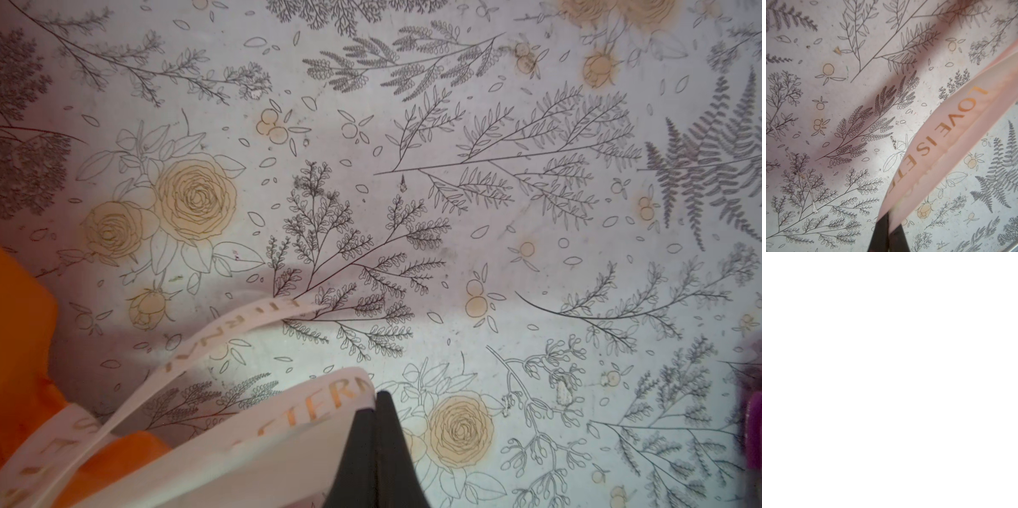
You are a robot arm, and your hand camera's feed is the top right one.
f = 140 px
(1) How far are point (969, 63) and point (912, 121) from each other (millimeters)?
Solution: Just about 73 mm.
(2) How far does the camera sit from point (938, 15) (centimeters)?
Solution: About 12.1 cm from the camera.
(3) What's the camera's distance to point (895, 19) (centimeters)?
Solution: Approximately 11.5 cm.
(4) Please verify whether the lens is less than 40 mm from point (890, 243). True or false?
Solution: False
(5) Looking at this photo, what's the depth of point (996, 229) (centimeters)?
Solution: About 18.7 cm.
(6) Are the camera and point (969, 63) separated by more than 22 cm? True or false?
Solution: False
